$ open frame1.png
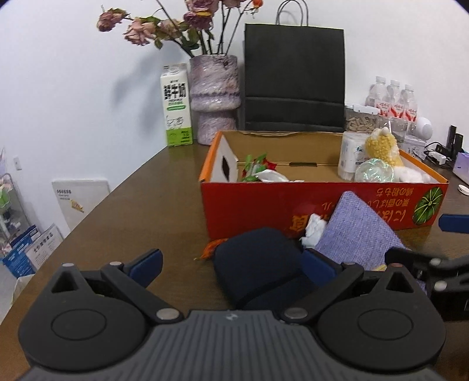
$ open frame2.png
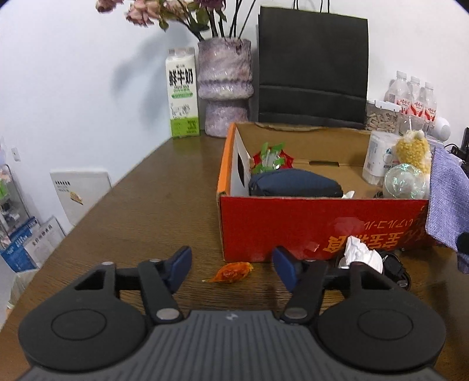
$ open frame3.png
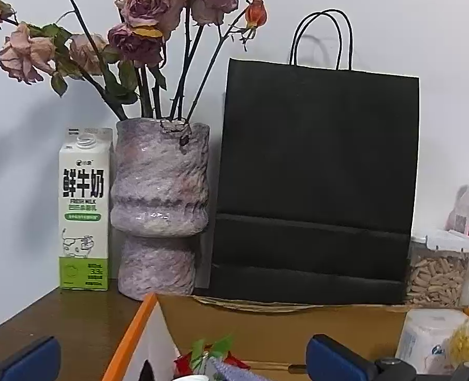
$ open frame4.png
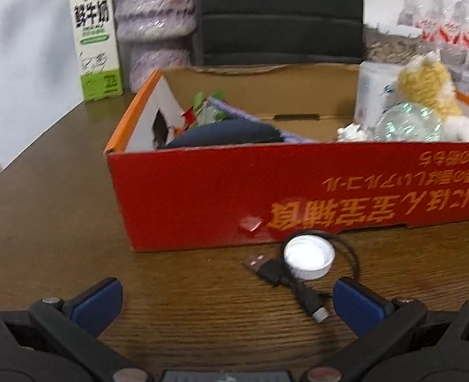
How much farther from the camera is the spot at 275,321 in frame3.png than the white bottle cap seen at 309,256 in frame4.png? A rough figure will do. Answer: 0.16 meters
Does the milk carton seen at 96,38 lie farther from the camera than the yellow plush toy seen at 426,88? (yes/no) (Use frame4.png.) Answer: yes
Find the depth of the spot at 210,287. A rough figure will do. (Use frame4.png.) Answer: 0.18 meters
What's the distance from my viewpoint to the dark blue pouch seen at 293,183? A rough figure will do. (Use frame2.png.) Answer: 0.18 meters
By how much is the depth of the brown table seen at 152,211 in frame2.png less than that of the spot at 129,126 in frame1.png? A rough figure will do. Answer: 0.43 meters
